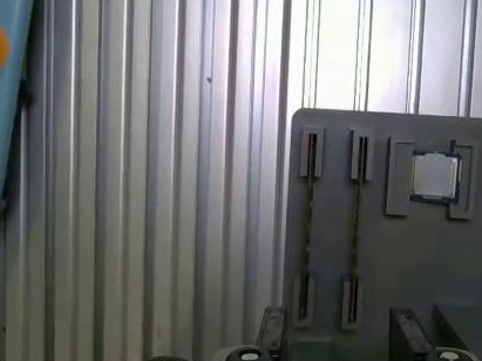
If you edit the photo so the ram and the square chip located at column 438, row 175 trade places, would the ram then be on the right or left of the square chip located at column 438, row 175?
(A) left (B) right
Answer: B
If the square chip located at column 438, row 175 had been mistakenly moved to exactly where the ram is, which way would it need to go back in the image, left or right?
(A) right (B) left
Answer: A
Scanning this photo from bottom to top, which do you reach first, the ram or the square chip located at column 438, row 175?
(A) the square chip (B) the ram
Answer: B
